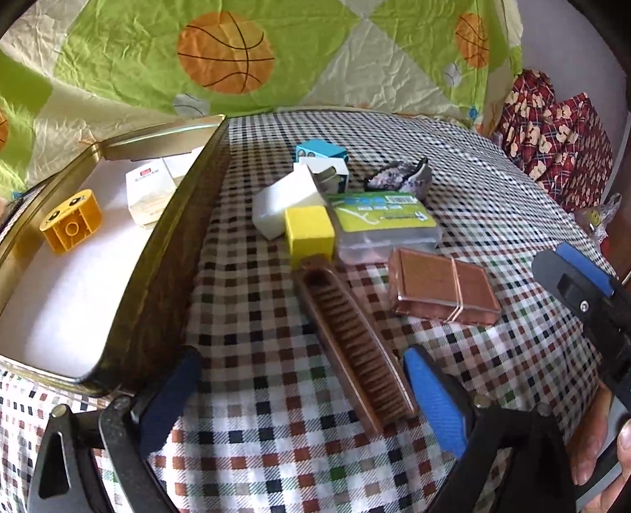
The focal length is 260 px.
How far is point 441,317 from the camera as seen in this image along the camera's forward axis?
0.13 metres

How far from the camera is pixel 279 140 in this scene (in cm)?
31.6

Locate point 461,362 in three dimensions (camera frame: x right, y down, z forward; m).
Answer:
(0.084, 0.058, 0.118)

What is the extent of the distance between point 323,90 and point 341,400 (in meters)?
0.47

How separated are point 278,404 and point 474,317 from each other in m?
0.12

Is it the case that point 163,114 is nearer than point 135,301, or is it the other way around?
point 135,301

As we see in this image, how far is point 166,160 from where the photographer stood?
0.26 meters

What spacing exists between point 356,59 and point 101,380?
529 millimetres

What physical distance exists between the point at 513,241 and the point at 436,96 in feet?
1.42

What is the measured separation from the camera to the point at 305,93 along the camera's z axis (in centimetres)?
39.3

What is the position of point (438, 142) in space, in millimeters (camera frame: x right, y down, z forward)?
(218, -203, 383)

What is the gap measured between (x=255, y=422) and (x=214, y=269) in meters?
0.10

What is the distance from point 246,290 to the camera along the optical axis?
143mm

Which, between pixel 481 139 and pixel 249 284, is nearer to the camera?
pixel 249 284

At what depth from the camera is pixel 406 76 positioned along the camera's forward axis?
40.8cm

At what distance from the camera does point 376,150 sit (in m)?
0.31

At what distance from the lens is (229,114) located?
391 mm

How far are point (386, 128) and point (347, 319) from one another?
1.282ft

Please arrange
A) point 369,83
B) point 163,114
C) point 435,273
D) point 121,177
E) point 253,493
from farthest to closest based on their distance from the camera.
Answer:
1. point 369,83
2. point 163,114
3. point 121,177
4. point 435,273
5. point 253,493

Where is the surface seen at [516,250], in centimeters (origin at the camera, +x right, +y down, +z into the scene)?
(20.3, -1.1, 19.9)

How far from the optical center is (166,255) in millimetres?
106

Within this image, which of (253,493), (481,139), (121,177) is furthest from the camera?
(481,139)
